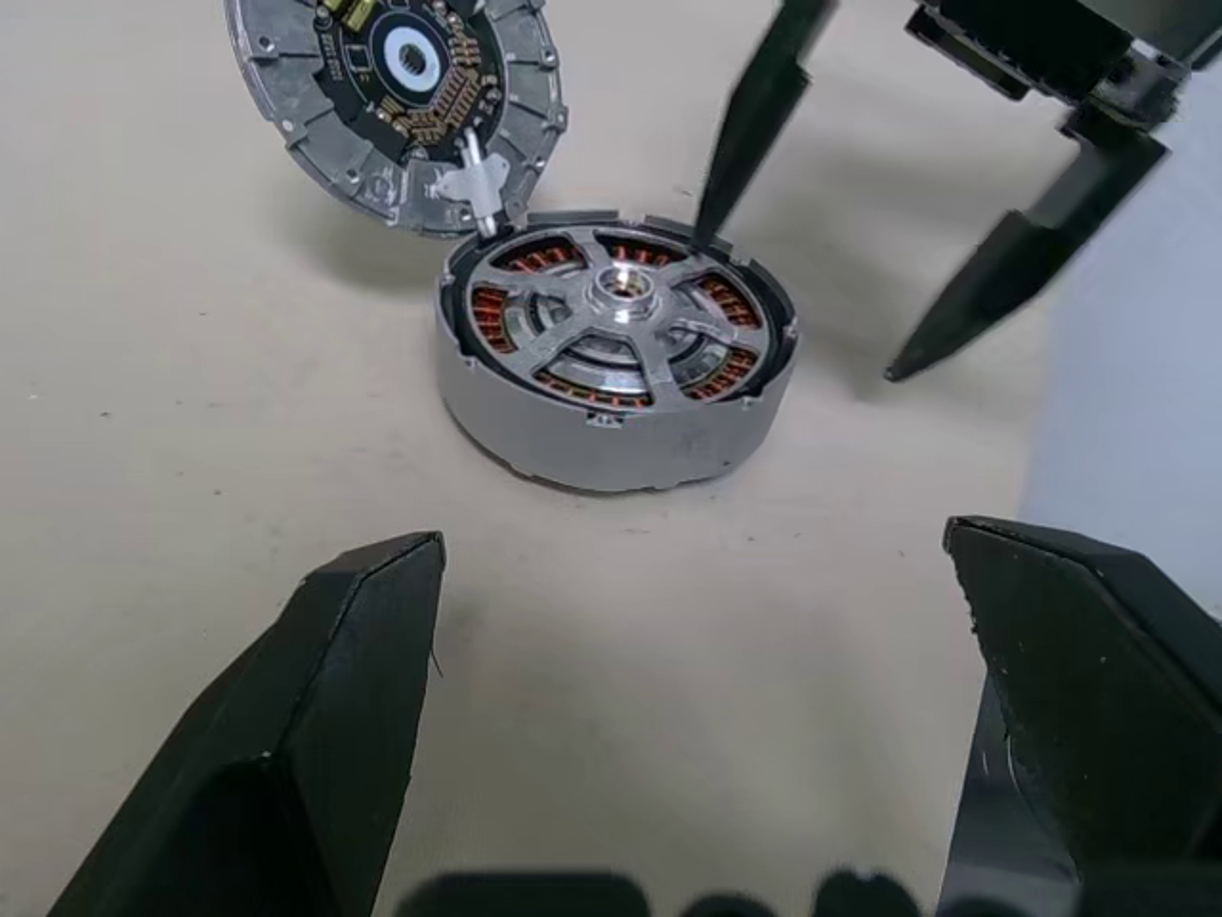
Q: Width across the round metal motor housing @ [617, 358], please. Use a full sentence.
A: To fit around the round metal motor housing @ [617, 358], the fingers should spread 8.2 centimeters.
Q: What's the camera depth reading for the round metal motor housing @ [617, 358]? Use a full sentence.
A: Looking through the camera, the round metal motor housing @ [617, 358] is about 16.9 centimeters away.
